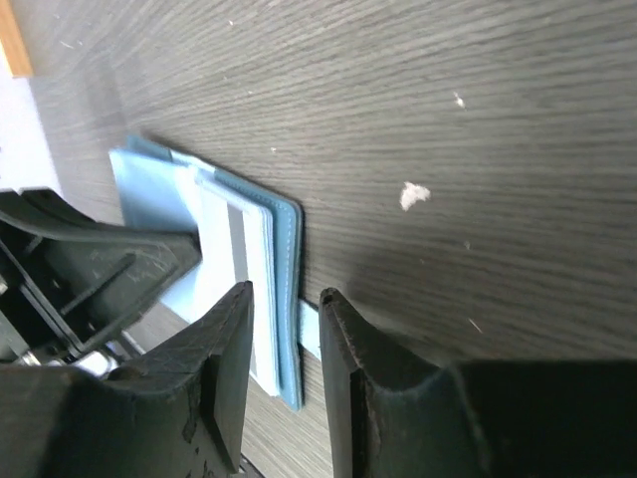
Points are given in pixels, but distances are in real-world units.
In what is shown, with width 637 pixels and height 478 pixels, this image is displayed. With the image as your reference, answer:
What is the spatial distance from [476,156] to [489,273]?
0.028 meters

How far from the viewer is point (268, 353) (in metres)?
0.185

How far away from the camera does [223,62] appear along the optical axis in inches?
6.57

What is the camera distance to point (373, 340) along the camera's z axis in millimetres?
95

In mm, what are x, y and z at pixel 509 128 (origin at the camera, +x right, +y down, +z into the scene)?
(39, -23, 92)

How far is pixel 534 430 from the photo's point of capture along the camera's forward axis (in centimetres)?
3.2

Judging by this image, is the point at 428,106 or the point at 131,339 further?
the point at 131,339

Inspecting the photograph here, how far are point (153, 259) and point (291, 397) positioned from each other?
0.097m

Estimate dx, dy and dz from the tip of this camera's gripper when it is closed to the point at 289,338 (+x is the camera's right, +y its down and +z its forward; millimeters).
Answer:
(0, 21, 28)

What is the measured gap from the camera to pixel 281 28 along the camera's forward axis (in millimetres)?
136

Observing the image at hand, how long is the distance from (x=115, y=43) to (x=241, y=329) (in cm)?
21.8

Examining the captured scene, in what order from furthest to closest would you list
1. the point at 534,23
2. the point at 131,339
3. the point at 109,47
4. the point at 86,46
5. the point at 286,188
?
1. the point at 131,339
2. the point at 86,46
3. the point at 109,47
4. the point at 286,188
5. the point at 534,23

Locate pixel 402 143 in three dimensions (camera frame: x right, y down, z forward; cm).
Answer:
(2.2, -2.5, 11.3)

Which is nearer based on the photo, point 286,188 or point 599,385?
point 599,385

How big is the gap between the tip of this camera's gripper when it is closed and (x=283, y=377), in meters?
0.059

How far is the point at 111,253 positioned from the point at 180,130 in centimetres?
7.2

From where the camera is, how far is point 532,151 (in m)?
0.090

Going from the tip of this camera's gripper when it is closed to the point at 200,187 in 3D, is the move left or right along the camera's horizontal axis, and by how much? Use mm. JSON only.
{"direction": "left", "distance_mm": 44}

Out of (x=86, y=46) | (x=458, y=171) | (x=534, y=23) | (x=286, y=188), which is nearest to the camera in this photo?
(x=534, y=23)

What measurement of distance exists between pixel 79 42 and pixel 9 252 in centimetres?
17.8

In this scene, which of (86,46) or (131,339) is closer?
(86,46)

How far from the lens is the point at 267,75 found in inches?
5.84

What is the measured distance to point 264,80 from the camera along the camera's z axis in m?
0.150

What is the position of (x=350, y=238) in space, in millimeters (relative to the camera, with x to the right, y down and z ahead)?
(10, 0, 140)

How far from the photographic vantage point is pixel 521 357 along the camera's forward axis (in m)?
0.105

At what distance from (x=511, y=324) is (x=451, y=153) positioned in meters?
0.043

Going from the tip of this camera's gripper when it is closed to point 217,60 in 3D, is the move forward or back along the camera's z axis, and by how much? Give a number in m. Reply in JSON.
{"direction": "forward", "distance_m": 0.021}
